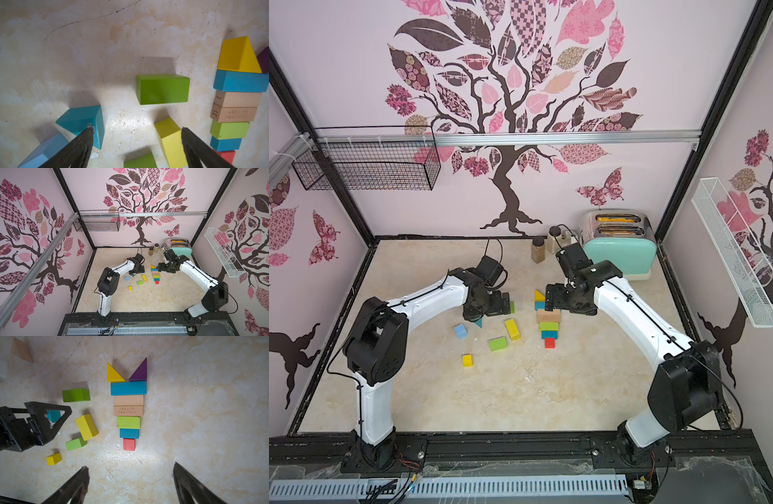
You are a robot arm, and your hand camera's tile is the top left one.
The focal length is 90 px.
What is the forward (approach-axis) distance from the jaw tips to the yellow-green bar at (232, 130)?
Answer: Still 4.4 centimetres.
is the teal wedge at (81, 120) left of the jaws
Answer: Yes
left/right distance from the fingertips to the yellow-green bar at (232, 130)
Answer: I'd say 16.7 centimetres to the right.
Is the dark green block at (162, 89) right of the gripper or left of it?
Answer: The answer is right.
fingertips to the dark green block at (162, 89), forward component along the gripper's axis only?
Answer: 3.0 centimetres more.
